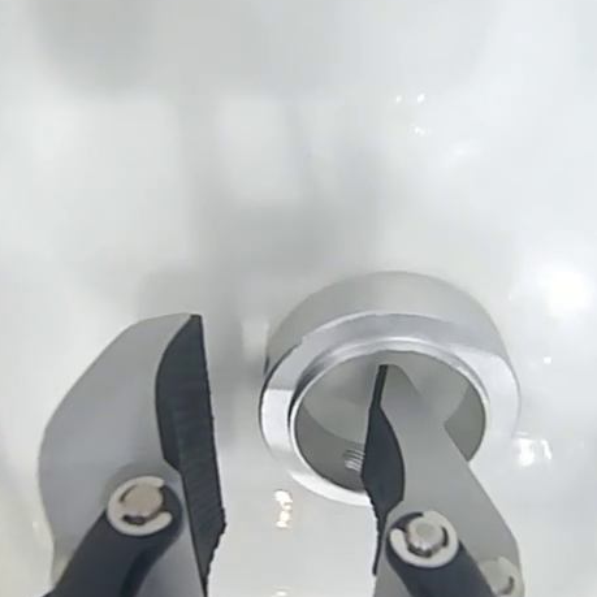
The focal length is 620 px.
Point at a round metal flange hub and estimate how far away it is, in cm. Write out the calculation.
Location: (422, 325)
Opposite edges: (262, 427), (497, 332)
Span in the image = sqrt((497 - 262)^2 + (427 - 332)^2) = 253 px
Actual span: about 4.8 cm
Depth = focal length * actual span / span in the image = 620 * 4.8 / 253 = 11.8 cm
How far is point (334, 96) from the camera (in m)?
0.10
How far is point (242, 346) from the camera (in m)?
0.12
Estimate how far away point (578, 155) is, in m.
0.10
